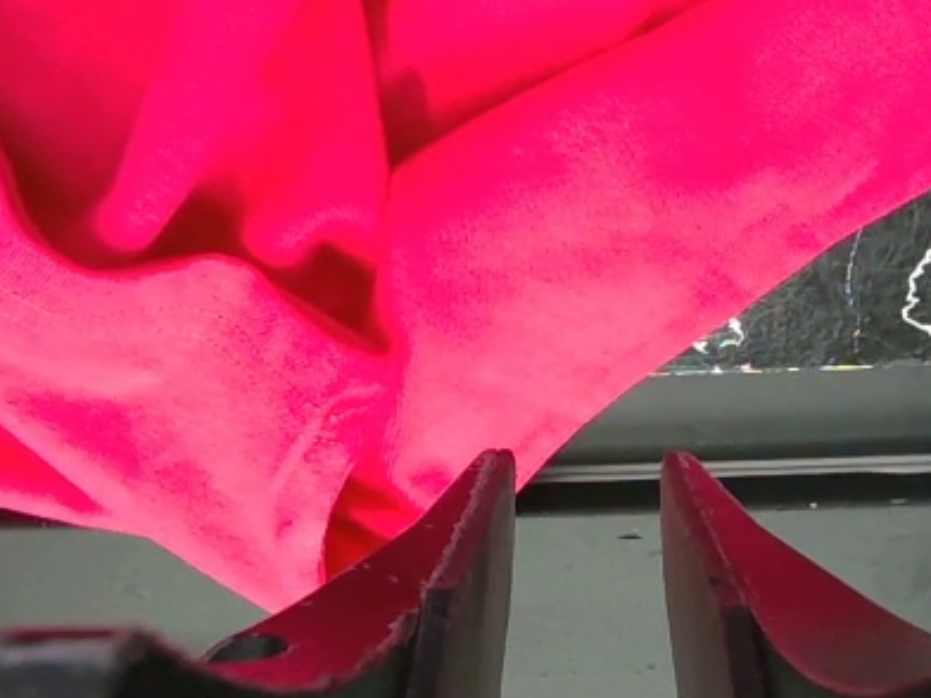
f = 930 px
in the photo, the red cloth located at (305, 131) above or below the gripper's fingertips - Above
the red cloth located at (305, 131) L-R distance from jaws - Left 55 mm
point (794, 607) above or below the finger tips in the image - Below
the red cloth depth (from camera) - 180 mm
